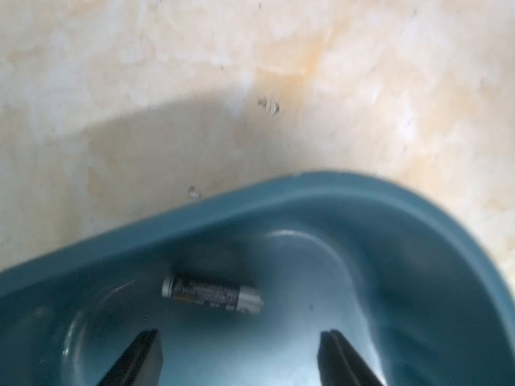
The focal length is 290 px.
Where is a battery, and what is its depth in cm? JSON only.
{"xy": [233, 297], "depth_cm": 12.8}
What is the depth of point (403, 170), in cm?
14.0
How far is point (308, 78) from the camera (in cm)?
14.4
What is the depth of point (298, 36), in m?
0.146
